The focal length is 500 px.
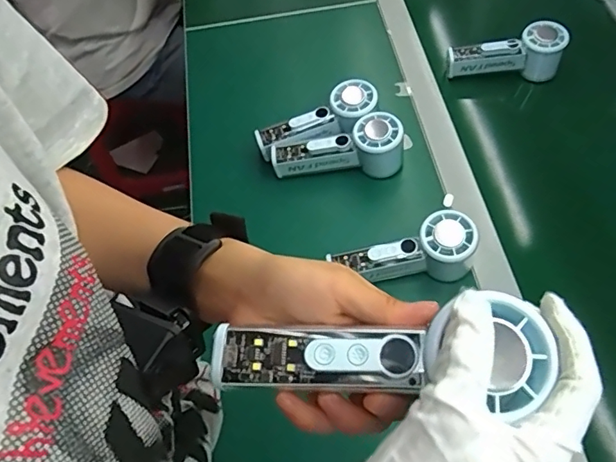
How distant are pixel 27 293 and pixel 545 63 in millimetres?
653

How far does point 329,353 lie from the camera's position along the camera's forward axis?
23.0 cm

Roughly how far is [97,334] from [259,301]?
0.076 m

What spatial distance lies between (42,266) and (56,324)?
0.024 m

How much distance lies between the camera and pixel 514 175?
34.78 inches

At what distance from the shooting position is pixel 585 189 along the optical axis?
2.383 feet

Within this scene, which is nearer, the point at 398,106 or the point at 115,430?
the point at 115,430

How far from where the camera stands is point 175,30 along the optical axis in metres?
1.039

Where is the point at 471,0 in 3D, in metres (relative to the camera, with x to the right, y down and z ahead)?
(0.490, -0.688, 1.432)

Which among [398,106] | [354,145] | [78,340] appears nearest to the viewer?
[78,340]

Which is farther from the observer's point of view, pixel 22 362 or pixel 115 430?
pixel 115 430

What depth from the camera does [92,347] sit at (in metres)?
0.227

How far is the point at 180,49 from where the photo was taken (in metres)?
1.033

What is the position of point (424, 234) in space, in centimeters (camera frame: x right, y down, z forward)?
(11.8, 0.3, 49.6)

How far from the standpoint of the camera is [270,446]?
0.422 metres

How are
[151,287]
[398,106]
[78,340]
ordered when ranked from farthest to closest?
[398,106]
[151,287]
[78,340]

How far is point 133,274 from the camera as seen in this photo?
12.27 inches

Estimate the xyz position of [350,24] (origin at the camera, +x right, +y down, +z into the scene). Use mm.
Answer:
(72, -342, 809)

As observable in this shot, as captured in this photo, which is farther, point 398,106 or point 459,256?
point 398,106

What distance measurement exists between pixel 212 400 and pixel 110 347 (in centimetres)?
21.0

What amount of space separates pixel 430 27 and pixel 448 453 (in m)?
1.821

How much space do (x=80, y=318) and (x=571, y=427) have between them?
20.7cm

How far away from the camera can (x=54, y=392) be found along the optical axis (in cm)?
20.9
